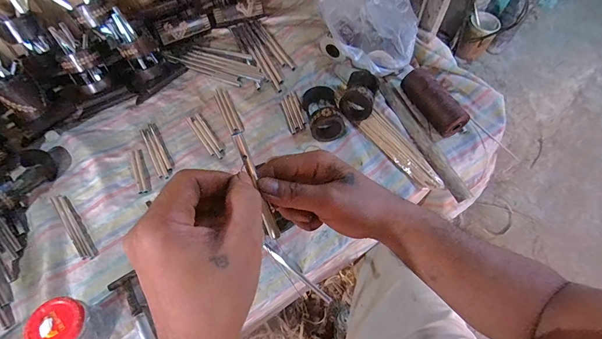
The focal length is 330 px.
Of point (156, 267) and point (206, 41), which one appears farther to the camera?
point (206, 41)

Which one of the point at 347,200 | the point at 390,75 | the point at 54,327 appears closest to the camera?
the point at 347,200

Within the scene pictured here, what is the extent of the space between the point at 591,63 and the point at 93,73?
1.49m

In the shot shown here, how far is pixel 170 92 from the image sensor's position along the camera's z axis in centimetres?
72.5

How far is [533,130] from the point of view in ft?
3.51

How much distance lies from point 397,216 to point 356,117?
0.42 meters

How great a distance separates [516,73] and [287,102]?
2.720 feet

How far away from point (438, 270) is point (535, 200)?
952 mm

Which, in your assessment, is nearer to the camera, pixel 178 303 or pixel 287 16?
pixel 178 303

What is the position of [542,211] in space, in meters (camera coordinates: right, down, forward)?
(0.764, 0.133, 1.031)

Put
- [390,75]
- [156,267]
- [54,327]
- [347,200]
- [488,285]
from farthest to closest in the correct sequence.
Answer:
[390,75], [54,327], [488,285], [347,200], [156,267]

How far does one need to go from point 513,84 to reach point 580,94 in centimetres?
26.6

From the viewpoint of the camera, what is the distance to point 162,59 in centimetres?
69.7

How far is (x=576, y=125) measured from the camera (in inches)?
42.16

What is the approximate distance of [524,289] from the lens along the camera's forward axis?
0.31 meters

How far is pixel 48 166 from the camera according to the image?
61.2 centimetres

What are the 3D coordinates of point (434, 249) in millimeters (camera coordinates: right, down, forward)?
(123, 74, 303)

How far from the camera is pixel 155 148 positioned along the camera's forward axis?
0.65m

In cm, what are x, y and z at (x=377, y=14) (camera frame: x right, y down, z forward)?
(15.5, -31.3, 66.1)

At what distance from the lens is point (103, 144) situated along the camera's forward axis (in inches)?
25.40

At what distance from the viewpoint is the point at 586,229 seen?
1004 mm

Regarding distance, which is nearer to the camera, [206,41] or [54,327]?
[54,327]

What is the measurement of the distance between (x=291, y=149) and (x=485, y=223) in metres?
0.75
